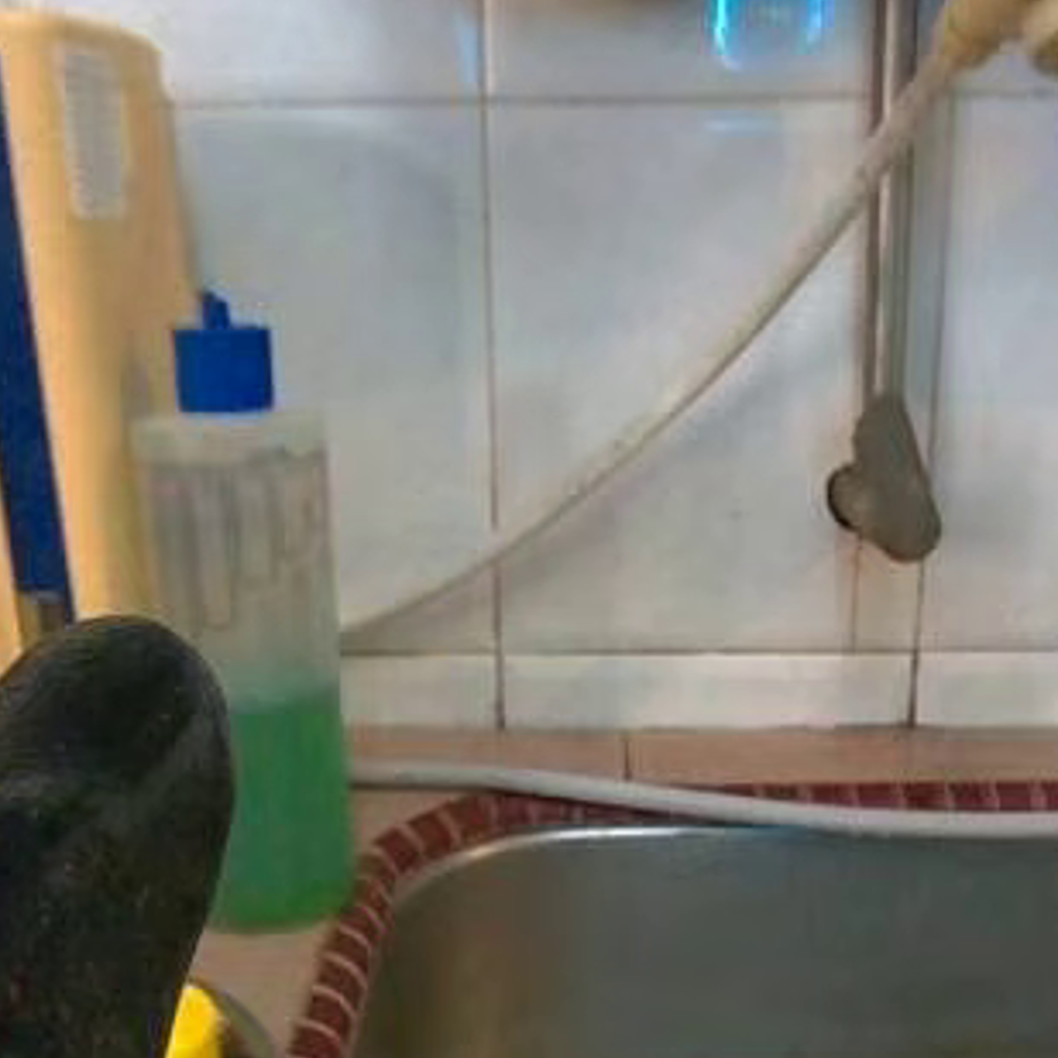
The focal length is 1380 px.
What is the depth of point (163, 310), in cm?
47.9
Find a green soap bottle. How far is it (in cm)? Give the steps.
Pixel: (235, 479)
Edge pixels: (207, 296), (297, 922)
Size in pixels = √((297 - 207)² + (922 - 296)²) = 632 px
Physical size ≈ 20.8 cm
Distance from the camera = focal length · physical size / size in pixels = 1380 · 20.8 / 632 = 45.4 cm
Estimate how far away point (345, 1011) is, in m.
0.436
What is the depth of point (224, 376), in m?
0.427
